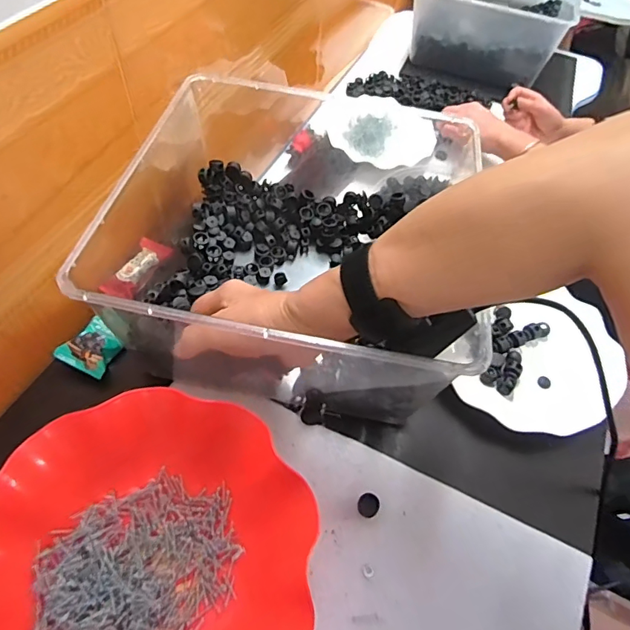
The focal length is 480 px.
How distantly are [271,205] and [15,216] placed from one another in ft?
0.842

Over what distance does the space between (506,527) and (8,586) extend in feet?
1.176

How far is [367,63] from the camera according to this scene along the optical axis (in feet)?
3.178

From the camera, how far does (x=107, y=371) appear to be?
45.9 cm

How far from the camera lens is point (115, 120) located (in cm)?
43.2

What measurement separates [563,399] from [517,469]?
79 mm

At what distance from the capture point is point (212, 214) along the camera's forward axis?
1.744ft

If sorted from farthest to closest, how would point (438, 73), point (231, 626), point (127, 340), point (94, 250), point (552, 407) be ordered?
point (438, 73) > point (94, 250) > point (552, 407) > point (127, 340) > point (231, 626)

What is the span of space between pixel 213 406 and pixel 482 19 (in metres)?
1.042

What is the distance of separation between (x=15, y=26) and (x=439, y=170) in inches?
24.41

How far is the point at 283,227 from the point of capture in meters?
0.555

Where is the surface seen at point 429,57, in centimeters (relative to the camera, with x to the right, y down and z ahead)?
(22.5, -50.5, 94.6)

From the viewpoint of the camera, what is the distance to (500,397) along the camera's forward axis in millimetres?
454

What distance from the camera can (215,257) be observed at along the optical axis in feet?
1.706

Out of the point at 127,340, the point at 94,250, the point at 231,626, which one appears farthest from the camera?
the point at 94,250

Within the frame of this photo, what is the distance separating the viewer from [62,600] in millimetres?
326

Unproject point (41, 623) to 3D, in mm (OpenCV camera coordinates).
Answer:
(-180, 203, 317)

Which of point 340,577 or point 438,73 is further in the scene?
point 438,73

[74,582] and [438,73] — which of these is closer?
[74,582]

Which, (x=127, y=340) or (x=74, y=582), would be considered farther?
(x=127, y=340)

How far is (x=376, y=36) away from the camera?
40.09 inches

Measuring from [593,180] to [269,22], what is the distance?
57.8cm

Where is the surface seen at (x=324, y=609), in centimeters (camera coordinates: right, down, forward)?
(0.7, 21.2, 34.7)
